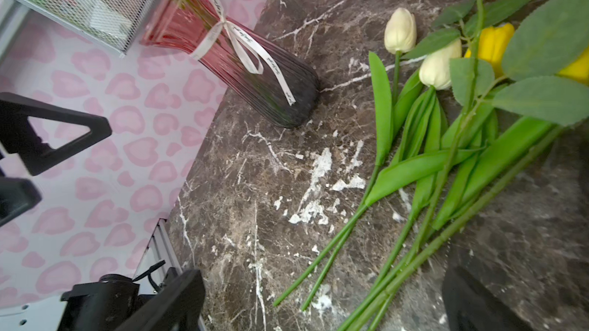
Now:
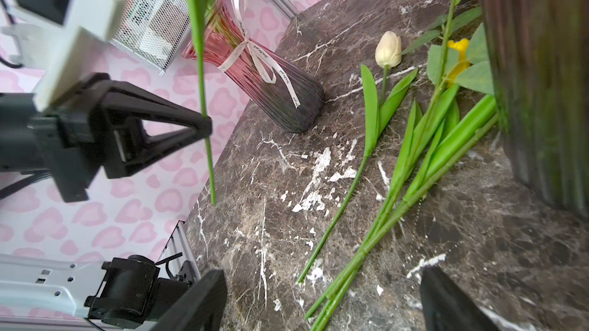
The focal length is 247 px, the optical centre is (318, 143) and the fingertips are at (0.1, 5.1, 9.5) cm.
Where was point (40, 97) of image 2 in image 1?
out of view
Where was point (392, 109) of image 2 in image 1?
[408, 106]
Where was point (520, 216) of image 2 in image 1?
out of view
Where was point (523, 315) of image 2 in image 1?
out of view
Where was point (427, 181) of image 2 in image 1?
[464, 208]
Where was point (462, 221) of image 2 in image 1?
[510, 260]
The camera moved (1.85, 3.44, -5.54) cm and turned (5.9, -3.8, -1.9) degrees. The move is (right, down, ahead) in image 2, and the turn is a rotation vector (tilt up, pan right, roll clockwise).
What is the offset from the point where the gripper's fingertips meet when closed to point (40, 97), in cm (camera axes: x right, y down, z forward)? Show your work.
Same point in image 1: out of view, so can't triangulate
Estimated depth ≈ 16.1 cm
Right of the camera ≈ -18.2 cm
Down from the camera ≈ -2.8 cm
Offset = (right, down, depth) - fingertips = (-18.2, -2.8, 16.1) - (0.1, 5.1, 9.5) = (-18.3, -7.9, 6.6) cm
If I closed now, would that point be between the fingertips? no
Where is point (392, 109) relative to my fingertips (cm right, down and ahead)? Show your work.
Same point in image 1: (408, 106)
Lens distortion: small
With the camera's turn undone = (408, 106) rotated by (-5.9, 3.8, 1.9) degrees = (427, 134)
Parallax in x = 427 - 392 = 35 px
Pixels from centre = 427 - 318 = 109 px
Depth = (focal length * move right - pixels from centre * move ahead) / parallax = (247 * 1.85 - 109 * (-5.54)) / 35 = (456.95 - (-603.86)) / 35 = 1060.81 / 35 = 30.3 cm
Right of the camera ≈ 9.1 cm
Down from the camera ≈ -3.9 cm
Offset = (right, down, depth) - fingertips = (9.1, -3.9, 30.3) - (0.1, 5.1, 9.5) = (9.0, -9.0, 20.8) cm
If I closed now, would that point be between the fingertips? no
